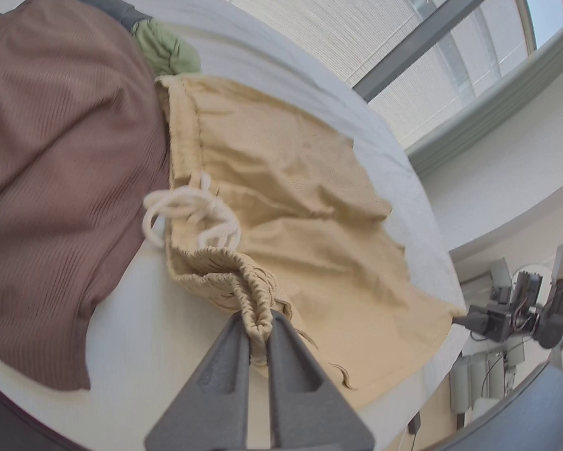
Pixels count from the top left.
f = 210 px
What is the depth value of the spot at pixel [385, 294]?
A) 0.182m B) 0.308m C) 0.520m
B)
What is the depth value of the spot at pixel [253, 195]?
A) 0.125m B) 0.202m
B)
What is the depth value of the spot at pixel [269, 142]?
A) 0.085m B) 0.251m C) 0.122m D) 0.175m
B)
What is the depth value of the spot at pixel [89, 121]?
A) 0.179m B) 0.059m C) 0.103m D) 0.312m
C)
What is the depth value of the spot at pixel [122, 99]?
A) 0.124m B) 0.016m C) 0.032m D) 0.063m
A)
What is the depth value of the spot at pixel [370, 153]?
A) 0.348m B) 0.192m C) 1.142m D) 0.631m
D)
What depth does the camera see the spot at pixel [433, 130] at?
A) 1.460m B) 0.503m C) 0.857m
A)
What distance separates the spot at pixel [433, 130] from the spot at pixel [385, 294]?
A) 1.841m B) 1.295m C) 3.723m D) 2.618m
A)
